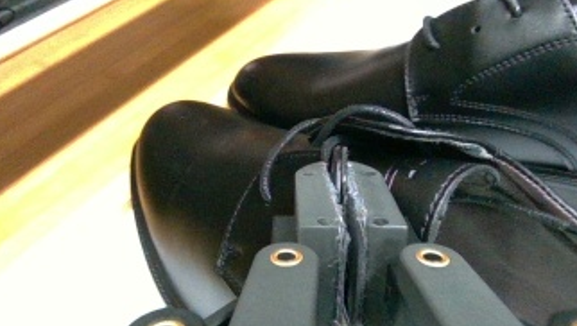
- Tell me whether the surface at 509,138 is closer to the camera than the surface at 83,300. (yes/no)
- Yes
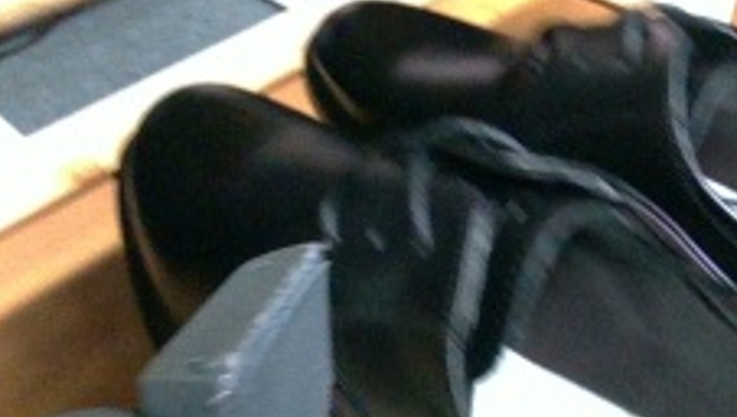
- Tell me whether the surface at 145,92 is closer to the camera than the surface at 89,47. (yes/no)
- Yes
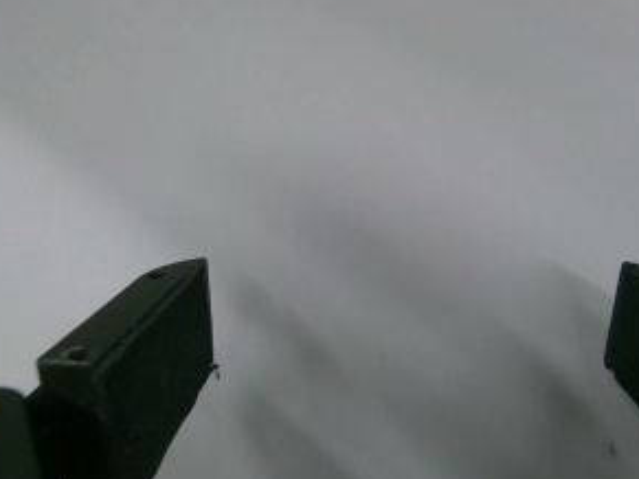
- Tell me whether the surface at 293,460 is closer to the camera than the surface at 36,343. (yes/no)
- Yes
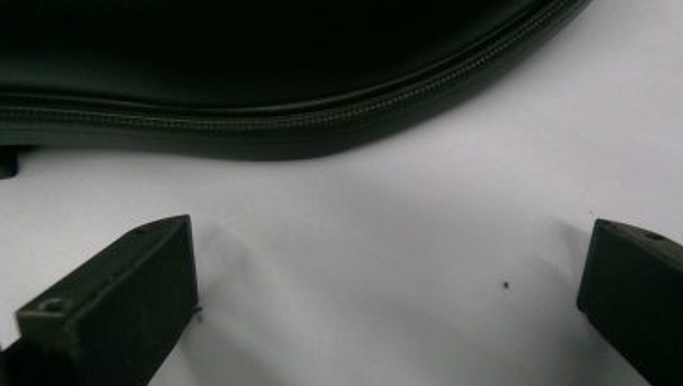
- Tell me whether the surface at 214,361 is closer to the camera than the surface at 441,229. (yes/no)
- Yes
